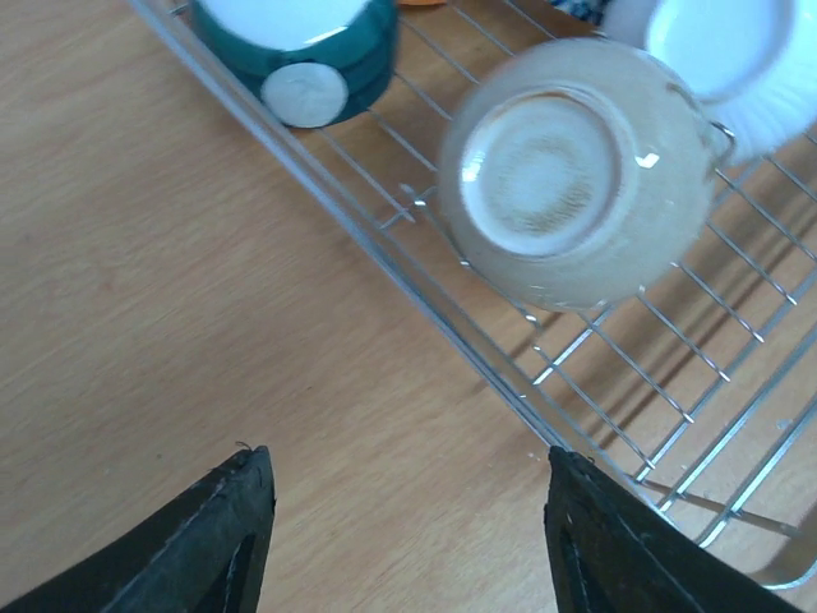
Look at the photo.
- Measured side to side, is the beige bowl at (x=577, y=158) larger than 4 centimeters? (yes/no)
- yes
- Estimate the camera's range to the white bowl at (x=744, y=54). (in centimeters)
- Maybe 22.0 centimeters.
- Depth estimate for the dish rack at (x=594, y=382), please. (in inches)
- Looks like 10.5 inches.
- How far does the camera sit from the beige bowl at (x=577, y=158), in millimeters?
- The depth is 164 millimeters.
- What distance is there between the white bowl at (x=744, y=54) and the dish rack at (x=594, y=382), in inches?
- Looks like 6.6 inches.
